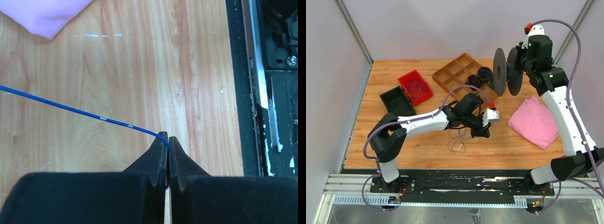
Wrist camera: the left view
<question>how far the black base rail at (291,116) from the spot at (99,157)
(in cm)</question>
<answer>25.5 centimeters.</answer>
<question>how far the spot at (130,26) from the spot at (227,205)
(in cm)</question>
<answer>26.9 centimeters.</answer>
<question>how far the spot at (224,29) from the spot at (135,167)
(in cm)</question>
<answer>25.7 centimeters.</answer>
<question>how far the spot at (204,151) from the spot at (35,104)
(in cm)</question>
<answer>20.2 centimeters.</answer>
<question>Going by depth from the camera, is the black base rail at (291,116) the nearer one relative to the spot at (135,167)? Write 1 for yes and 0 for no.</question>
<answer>0</answer>
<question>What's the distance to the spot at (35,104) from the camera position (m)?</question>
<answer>0.247 meters.</answer>
